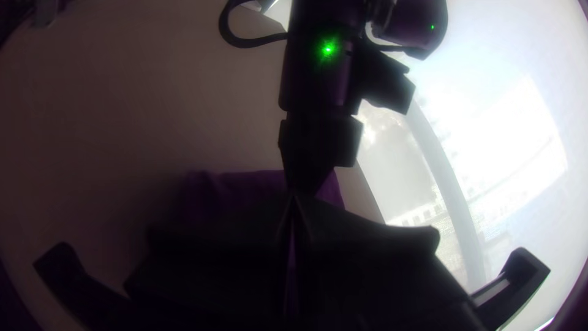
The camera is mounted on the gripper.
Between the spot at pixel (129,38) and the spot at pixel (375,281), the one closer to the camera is the spot at pixel (375,281).
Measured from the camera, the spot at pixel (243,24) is 19.3 inches away.
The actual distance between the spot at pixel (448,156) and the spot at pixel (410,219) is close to 8.2 inches.
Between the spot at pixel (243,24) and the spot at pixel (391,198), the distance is 25.3 inches.
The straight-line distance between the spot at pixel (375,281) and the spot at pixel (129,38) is 14.9 inches.
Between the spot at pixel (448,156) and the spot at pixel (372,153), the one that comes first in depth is the spot at pixel (448,156).
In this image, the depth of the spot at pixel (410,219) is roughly 20.1 inches.
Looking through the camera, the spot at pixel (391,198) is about 21.8 inches away.
